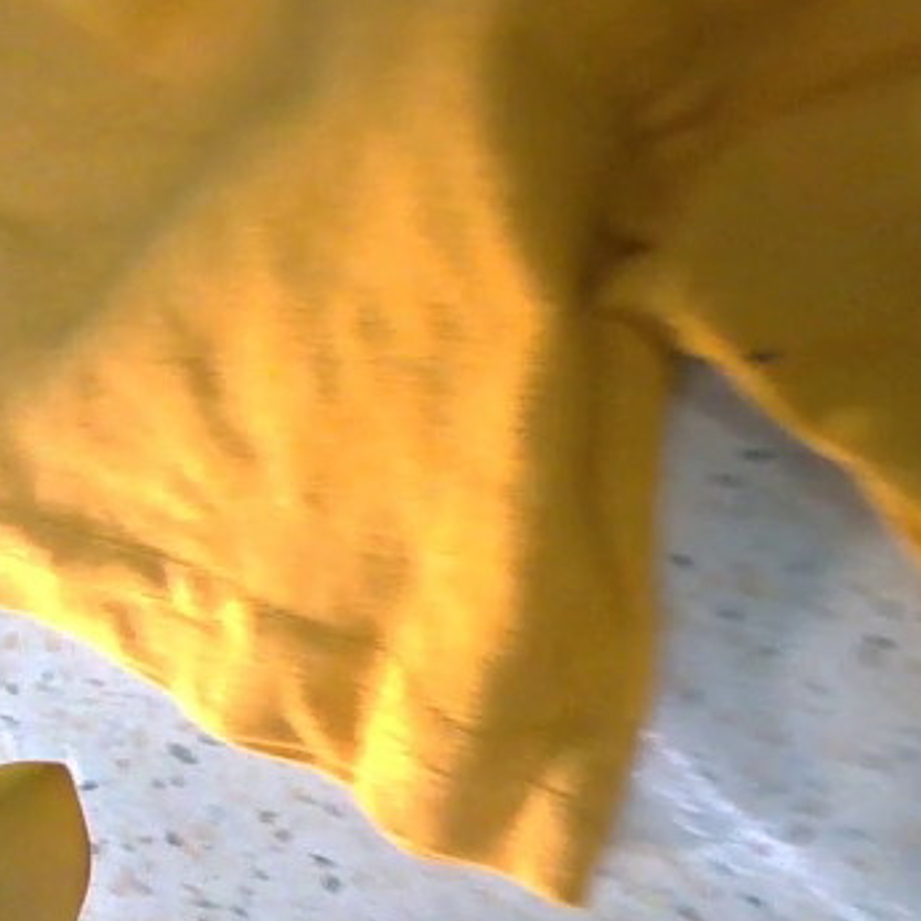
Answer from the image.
(1) to reach the yellow cloth at x=278, y=158 the gripper should move how much each direction in its frame
(Unit: centimeters)
Solution: 2.9 centimeters left, 4.8 centimeters up, 4.9 centimeters forward.
